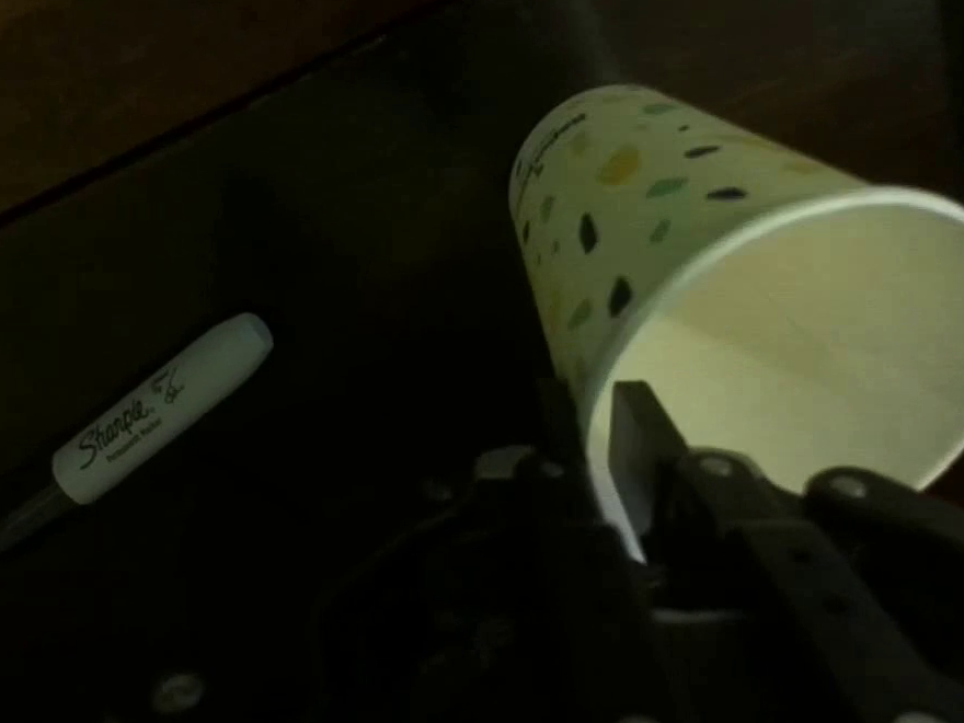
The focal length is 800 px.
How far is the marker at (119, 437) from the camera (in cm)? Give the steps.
Actual size ≈ 2.0 cm
Edges: (102, 415), (141, 464)
Size in the image = √((141 - 102)² + (464 - 415)²) = 63 px
Distance from the camera = focal length · actual size / size in the image = 800 · 2.0 / 63 = 25.4 cm
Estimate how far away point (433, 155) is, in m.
0.23
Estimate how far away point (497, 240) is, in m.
0.25
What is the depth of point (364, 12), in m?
0.21
